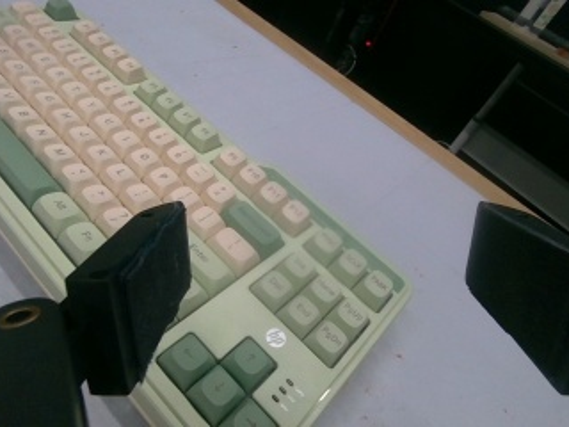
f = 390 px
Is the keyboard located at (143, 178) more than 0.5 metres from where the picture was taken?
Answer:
No
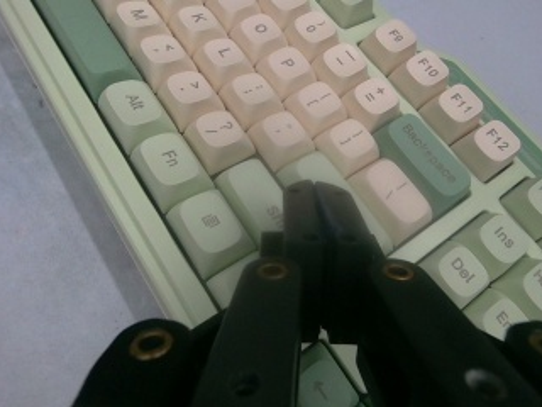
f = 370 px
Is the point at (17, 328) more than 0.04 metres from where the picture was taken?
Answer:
Yes
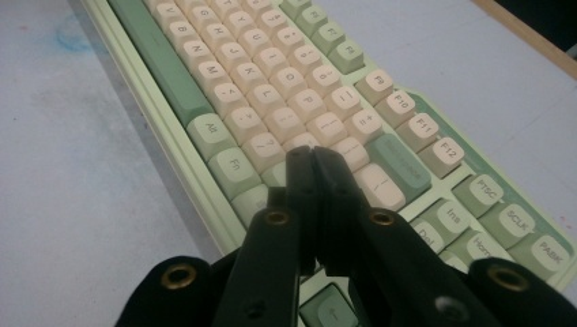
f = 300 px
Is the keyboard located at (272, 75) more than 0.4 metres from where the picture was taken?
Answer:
No
